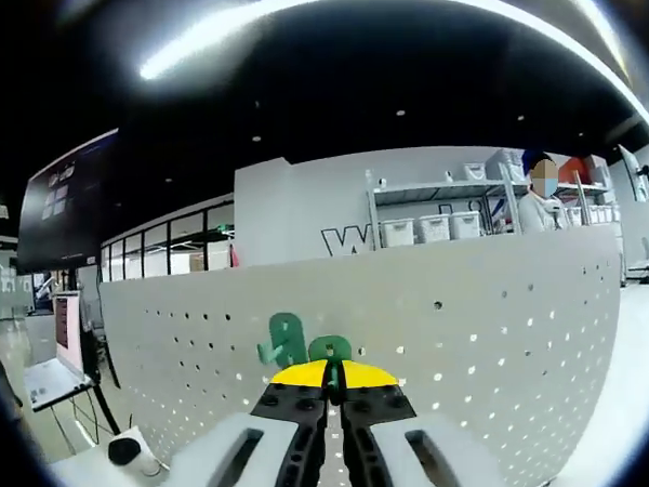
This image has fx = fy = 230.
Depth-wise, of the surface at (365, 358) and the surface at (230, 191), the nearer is the surface at (365, 358).
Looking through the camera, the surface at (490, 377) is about 111 millimetres away.
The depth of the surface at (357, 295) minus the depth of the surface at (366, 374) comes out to 56 millimetres.
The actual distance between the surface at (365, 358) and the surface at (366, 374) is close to 55 millimetres.
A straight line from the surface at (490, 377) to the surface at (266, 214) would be 2810 millimetres long.
